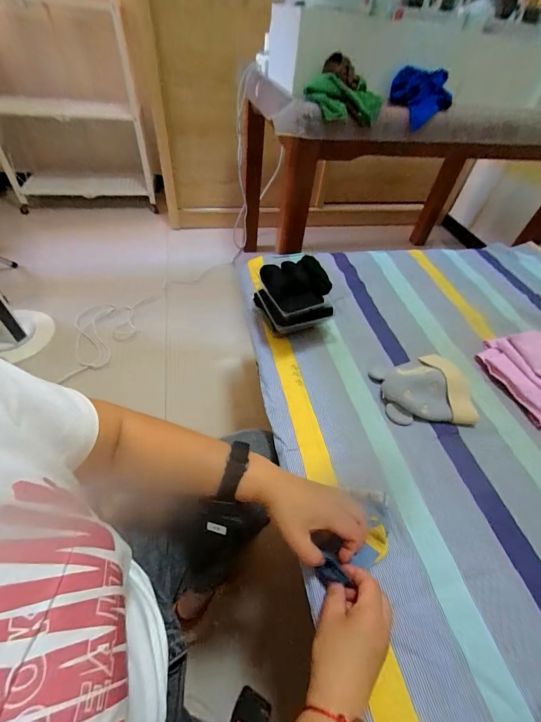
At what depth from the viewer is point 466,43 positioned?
780 millimetres

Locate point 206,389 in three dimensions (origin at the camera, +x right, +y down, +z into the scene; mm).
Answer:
(-318, 142, 1521)

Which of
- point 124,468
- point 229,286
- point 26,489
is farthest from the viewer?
point 229,286

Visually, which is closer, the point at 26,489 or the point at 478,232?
the point at 26,489

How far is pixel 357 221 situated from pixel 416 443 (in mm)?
1893

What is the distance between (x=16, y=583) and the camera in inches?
6.61

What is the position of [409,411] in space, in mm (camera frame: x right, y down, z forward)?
(236, 85, 520)

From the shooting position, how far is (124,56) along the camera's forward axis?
140.7 cm

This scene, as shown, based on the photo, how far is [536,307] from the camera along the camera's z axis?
810 mm

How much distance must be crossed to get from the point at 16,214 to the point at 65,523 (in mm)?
2344

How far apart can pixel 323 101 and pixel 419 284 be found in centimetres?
49.9

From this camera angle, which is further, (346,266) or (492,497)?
(346,266)

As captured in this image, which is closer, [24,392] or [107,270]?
[24,392]

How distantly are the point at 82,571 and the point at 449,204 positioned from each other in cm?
228.6

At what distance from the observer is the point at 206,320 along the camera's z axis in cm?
147.2

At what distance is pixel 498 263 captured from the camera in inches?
35.27

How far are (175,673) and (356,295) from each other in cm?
73.3

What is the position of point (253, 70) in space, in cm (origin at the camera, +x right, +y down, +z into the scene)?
(-5.6, -98.2, 103.6)

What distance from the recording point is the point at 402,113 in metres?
0.774

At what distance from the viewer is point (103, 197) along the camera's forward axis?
188.1cm

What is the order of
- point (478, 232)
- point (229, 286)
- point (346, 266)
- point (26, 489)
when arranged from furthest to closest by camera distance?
point (478, 232)
point (229, 286)
point (346, 266)
point (26, 489)

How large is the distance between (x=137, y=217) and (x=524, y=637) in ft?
7.396

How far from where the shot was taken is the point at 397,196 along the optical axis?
192.0 centimetres
